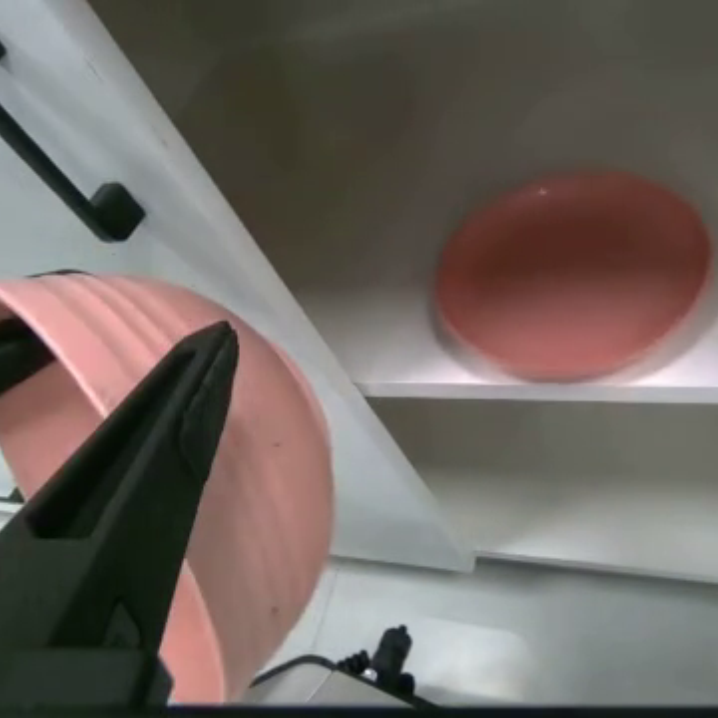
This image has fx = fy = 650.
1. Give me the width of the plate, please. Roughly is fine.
170 millimeters
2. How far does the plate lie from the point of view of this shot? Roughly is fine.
399 millimeters
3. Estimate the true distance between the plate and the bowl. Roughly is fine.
286 millimeters
